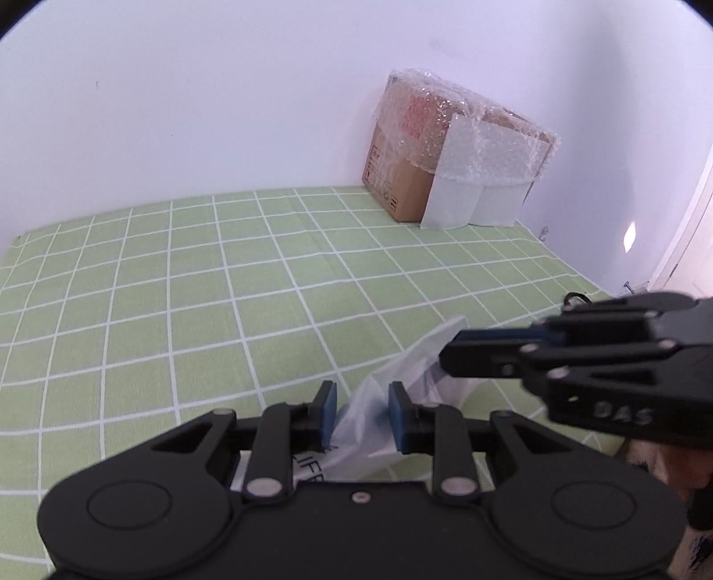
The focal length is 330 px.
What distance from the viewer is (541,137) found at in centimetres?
32.6

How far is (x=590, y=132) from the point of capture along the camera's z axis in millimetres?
535

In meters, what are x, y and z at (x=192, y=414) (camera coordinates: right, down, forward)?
(-0.095, 0.059, 0.157)

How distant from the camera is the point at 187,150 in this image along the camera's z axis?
299 mm

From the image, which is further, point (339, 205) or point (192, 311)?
point (339, 205)

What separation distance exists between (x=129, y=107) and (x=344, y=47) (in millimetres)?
249

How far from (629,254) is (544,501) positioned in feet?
5.709

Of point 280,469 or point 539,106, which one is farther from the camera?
point 539,106

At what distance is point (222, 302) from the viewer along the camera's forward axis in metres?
0.224

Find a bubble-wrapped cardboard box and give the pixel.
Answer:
(446, 152)

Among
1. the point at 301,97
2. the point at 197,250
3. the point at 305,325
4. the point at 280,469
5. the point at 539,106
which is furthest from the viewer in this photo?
the point at 539,106

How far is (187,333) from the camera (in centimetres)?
19.7

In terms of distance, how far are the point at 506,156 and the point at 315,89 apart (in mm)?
232

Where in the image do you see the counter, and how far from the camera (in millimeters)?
(178, 277), 235 millimeters

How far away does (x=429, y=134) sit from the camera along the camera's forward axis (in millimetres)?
292

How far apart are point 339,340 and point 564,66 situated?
24.01 inches

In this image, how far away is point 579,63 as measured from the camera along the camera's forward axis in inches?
15.36

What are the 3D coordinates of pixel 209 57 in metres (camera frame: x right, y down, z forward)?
(-0.163, -0.259, 0.241)

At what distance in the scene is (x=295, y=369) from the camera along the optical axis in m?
0.196
